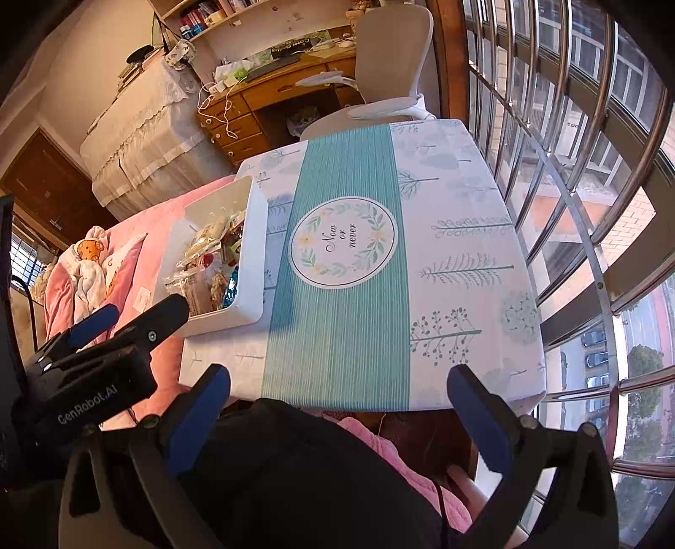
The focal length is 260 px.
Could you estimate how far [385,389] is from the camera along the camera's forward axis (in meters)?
0.338

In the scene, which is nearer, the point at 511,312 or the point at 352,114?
the point at 511,312

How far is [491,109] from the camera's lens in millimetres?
563

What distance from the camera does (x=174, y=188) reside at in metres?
1.550

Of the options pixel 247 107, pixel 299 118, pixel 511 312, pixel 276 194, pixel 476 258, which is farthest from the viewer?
pixel 299 118

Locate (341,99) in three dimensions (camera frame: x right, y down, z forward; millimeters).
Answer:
(16, -999, 1078)

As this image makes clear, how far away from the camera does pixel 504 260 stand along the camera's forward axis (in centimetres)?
35.9

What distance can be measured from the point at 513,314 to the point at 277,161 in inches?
26.28

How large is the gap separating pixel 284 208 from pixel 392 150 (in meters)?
0.285

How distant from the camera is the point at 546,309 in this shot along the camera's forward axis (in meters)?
0.628

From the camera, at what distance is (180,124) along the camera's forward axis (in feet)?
3.721

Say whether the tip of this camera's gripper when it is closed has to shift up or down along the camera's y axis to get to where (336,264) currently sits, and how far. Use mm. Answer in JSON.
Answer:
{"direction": "up", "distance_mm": 82}

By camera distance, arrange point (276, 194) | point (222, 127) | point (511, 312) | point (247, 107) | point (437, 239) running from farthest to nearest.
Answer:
point (222, 127) > point (247, 107) > point (276, 194) > point (437, 239) > point (511, 312)

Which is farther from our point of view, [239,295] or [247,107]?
[247,107]

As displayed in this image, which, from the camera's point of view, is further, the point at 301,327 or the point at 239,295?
the point at 301,327

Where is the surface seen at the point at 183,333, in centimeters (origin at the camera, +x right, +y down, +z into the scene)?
(-31.3, 8.7, 45.1)

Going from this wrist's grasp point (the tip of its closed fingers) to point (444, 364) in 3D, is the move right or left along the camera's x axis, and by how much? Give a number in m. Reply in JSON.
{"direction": "right", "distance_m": 0.147}

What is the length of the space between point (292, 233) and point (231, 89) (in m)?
1.263

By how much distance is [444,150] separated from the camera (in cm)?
49.2

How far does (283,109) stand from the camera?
1472 millimetres

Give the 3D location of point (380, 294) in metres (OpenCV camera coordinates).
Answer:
(0.066, 0.006, 0.398)

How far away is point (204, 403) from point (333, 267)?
0.367 meters

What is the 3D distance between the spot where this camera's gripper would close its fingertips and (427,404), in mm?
250

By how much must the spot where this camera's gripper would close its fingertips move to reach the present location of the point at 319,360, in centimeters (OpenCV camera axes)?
(-3.0, 7.0, 25.3)

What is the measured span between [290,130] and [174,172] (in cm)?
88.6

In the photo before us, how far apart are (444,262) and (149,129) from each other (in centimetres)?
189.1

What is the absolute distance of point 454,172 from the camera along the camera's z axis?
459 millimetres
